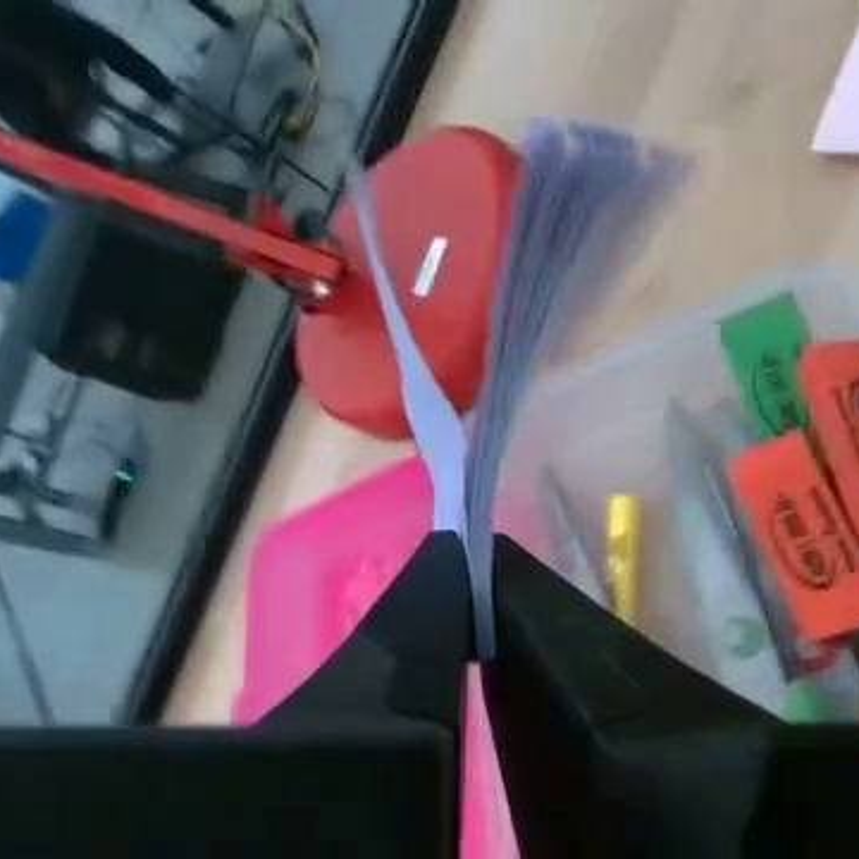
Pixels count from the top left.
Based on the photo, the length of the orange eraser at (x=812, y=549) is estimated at 1.9 inches.
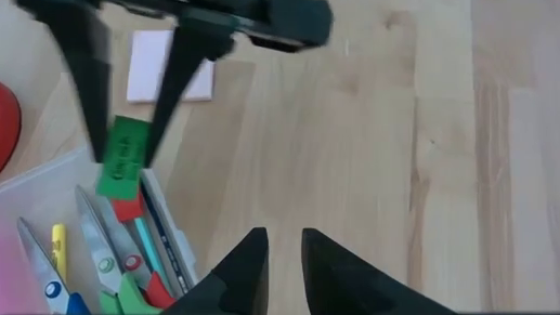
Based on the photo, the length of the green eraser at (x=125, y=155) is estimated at 1.7 inches.
